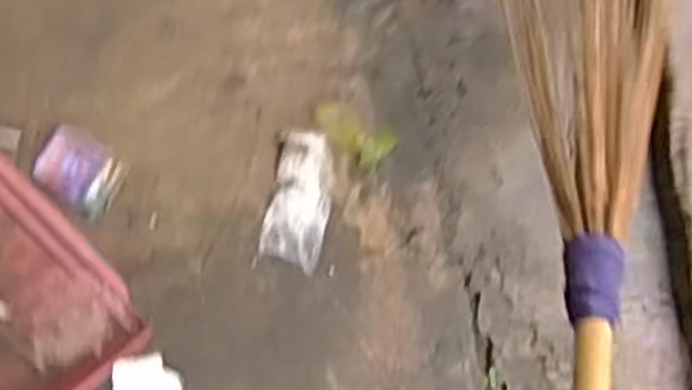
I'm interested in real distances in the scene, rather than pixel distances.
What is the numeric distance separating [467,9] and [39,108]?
53.1 centimetres

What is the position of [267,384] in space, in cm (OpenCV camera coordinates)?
(-9.3, 22.5, 113.2)

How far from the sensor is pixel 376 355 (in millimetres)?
1157

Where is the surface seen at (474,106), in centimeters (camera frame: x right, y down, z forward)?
(16.0, -10.9, 121.0)

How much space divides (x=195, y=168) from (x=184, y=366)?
0.767 feet

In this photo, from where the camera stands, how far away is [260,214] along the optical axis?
1.139 metres

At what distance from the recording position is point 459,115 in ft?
3.872

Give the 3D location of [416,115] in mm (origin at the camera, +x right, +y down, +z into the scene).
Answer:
(85, -95, 1177)

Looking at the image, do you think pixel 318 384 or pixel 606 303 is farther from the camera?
pixel 318 384

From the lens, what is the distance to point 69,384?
0.992 metres

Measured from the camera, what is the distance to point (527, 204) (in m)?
1.182

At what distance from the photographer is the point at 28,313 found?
975mm

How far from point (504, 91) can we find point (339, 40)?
0.707 feet

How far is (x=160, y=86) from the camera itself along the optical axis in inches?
45.06

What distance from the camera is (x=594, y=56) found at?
2.934ft

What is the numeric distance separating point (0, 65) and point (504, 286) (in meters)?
0.651

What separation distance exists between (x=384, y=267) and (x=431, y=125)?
7.18 inches

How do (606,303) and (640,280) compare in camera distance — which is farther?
(640,280)

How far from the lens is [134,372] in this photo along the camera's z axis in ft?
3.635

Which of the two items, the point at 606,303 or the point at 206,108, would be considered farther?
the point at 206,108

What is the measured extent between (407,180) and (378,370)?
0.233 meters
